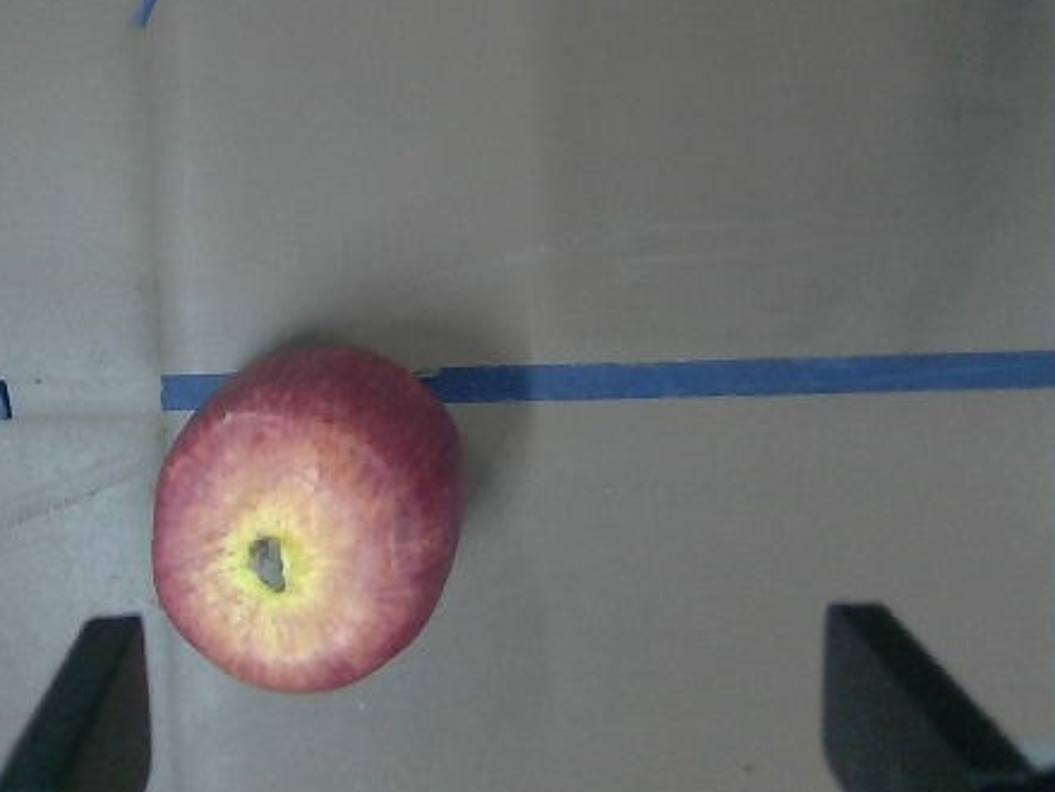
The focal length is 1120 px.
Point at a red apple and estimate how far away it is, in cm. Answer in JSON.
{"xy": [308, 490], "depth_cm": 23.9}
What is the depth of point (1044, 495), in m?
0.30
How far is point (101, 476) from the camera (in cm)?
30.6
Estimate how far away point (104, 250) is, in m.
0.30
